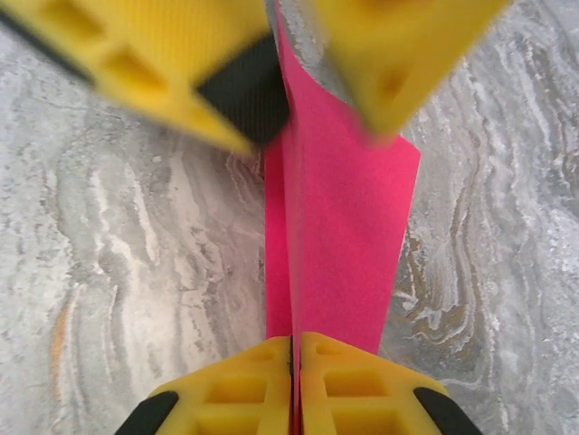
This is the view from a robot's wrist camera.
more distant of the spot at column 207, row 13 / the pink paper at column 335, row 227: The pink paper at column 335, row 227
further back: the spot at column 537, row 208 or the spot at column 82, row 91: The spot at column 537, row 208
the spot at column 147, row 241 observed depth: 104 millimeters
